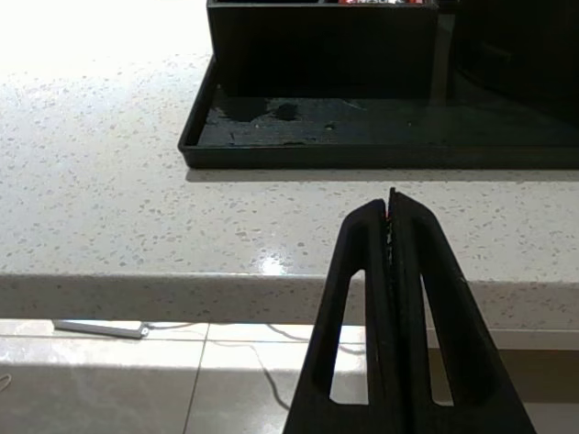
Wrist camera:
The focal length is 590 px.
What is the Euclidean distance between the point at (64, 201) and the point at (409, 123)? Give it in cm.
Looks like 22.3 cm.
Which has the larger depth value, the point at (235, 415) or the point at (42, 166)?
The point at (235, 415) sits farther back.
What is the depth value of the point at (26, 432)? Give it in cm.
Estimated at 113.5 cm.
depth of the point at (64, 201)
Give it in cm.
It's about 36.0 cm away.
Determine whether the point at (157, 418) or the point at (409, 123) is closer to the camera.
The closer one is the point at (409, 123).
How far away from the viewer does the point at (533, 130) sit? Give it in cm.
The camera is 38.0 cm from the point at (533, 130).
